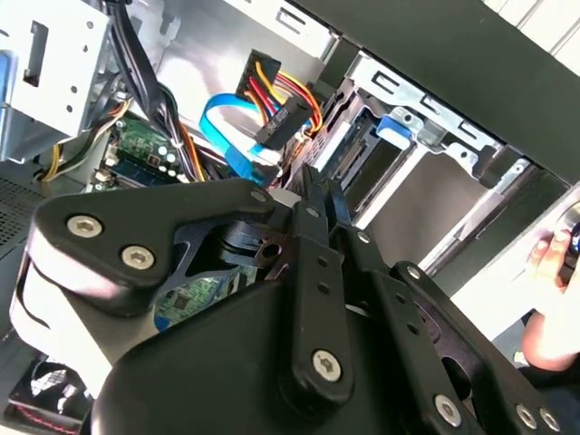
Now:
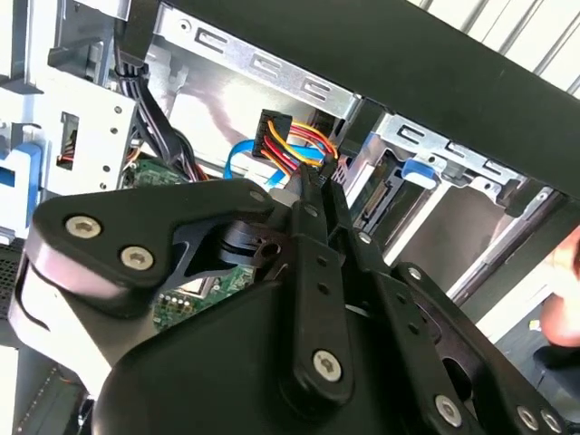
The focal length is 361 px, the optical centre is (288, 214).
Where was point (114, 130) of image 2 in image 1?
[85, 49]
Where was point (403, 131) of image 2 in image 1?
[378, 78]
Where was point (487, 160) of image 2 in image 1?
[462, 121]
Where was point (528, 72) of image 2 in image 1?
[509, 25]
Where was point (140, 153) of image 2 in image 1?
[127, 111]
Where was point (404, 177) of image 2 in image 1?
[379, 134]
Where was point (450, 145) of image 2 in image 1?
[426, 99]
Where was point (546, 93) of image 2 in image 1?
[525, 50]
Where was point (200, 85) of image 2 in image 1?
[195, 49]
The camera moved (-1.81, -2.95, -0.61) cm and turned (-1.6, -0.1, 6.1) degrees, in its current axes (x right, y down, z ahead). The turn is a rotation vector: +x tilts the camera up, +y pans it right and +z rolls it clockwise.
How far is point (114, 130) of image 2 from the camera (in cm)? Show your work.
Match in image 1: (85, 49)
Lens distortion: small
Without the rotation = (85, 49) rotated by (1.6, 0.1, -6.1) degrees = (66, 60)
Shift in y = 60 - 130 = -70 px
Pixels from centre = 60 - 214 = -154 px
Depth = (focal length * move down - pixels from centre * move ahead) / shift = (361 * (-2.95) - (-154) * (-0.61)) / (-70) = (-1064.95 - 93.94) / (-70) = -1158.89 / (-70) = 16.6 cm
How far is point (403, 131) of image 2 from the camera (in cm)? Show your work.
Match in image 1: (378, 78)
Lens distortion: small
Without the rotation = (378, 78) rotated by (1.6, 0.1, -6.1) degrees = (364, 57)
Shift in y = 57 - 131 = -74 px
Pixels from centre = 57 - 214 = -157 px
Depth = (focal length * move down - pixels from centre * move ahead) / shift = (361 * (-2.95) - (-157) * (-0.61)) / (-74) = (-1064.95 - 95.77) / (-74) = -1160.72 / (-74) = 15.7 cm
